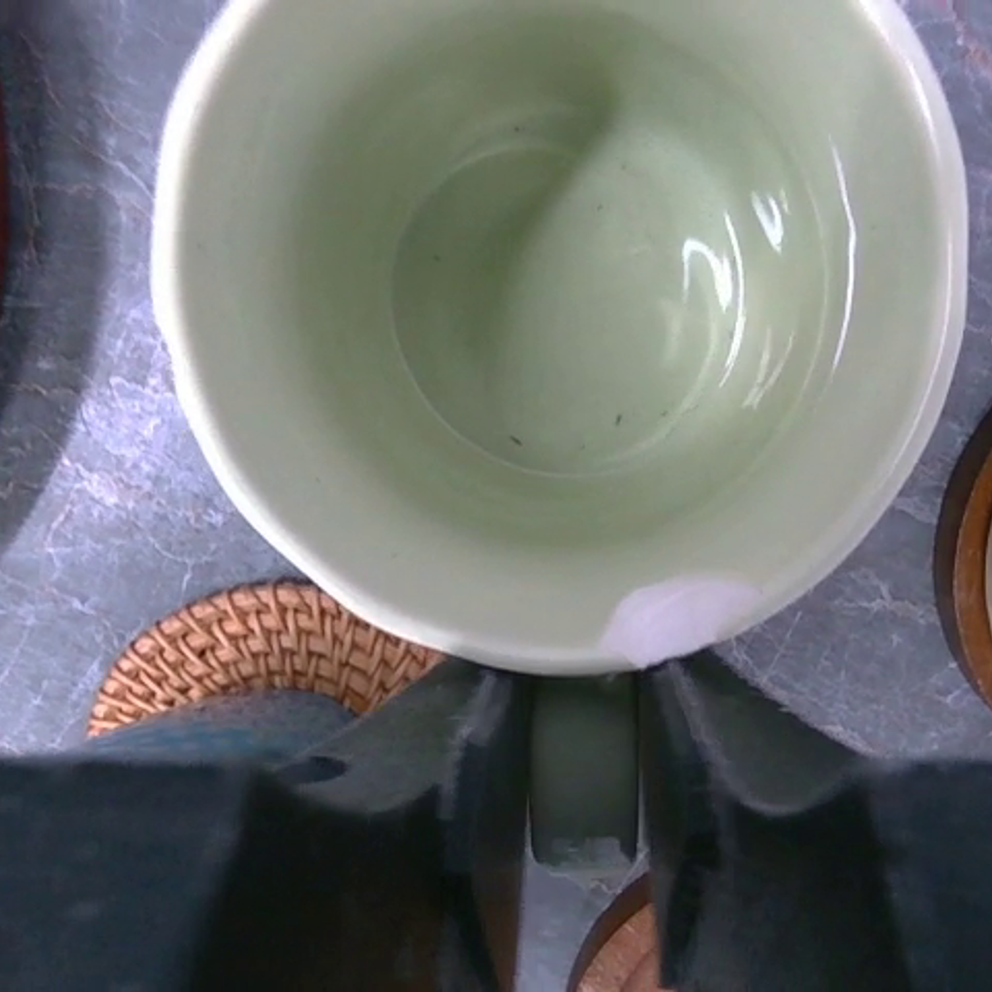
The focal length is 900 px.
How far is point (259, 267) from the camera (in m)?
0.103
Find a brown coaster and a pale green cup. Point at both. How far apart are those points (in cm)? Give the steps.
Brown coaster: at (267, 635), depth ≈ 19.7 cm
Pale green cup: at (559, 228), depth ≈ 15.2 cm
Difference in the image plane ≈ 10.1 cm
Depth difference = 19.7 - 15.2 = 4.5 cm
Straight-line distance = √(difference in the image plane² + depth difference²) = √(10.1² + 4.5²) = 11.1 cm
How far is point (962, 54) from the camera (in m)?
0.182
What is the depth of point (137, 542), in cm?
19.8
